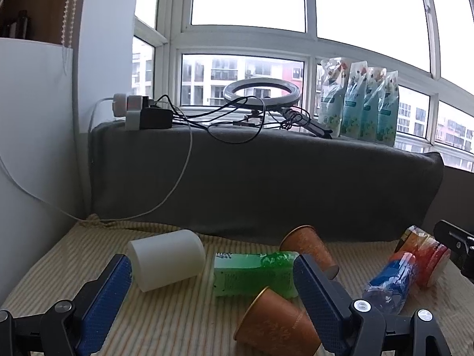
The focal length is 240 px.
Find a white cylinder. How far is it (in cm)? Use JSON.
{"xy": [168, 261], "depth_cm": 30.1}
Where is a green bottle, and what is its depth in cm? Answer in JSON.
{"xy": [253, 274], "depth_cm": 28.6}
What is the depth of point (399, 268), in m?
0.254
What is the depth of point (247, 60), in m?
1.093
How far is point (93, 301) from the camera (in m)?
0.075
